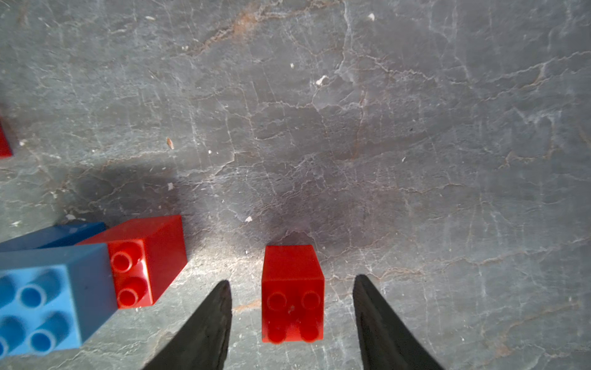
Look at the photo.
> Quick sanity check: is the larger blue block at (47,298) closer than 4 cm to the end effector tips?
Nope
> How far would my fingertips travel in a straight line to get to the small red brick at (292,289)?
Approx. 4 mm
